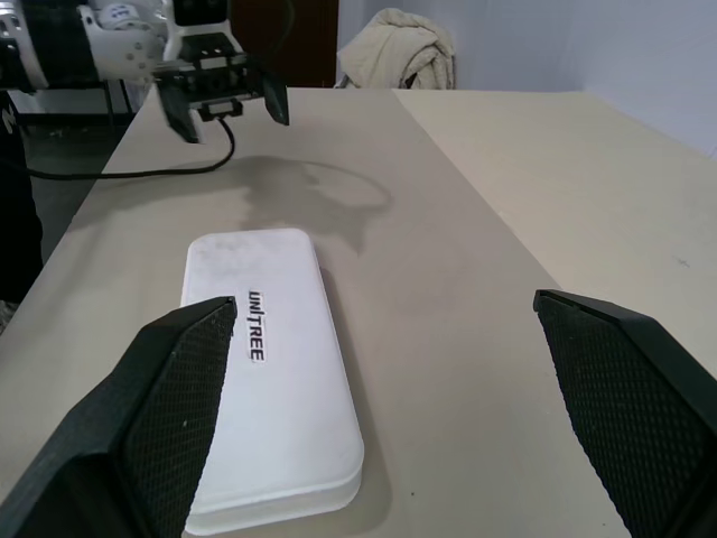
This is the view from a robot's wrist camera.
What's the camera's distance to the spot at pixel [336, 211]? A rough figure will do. about 0.42 m
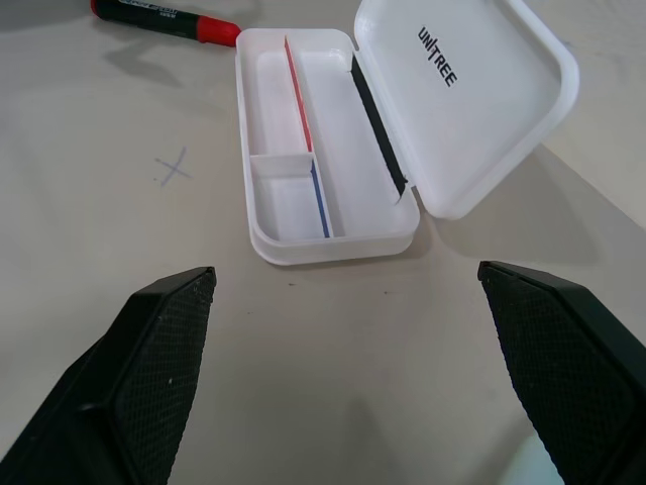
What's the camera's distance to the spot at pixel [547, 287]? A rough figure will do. about 0.08 m
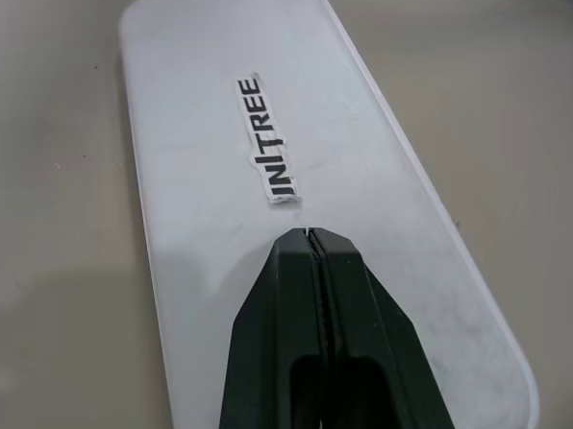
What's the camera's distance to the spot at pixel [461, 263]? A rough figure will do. about 0.10 m
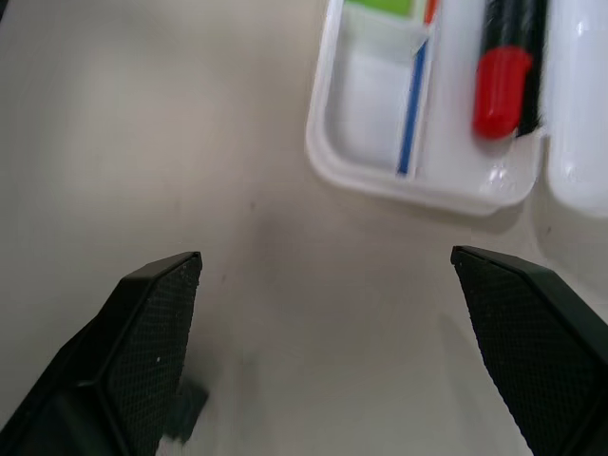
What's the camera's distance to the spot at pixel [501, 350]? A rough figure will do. about 0.08 m
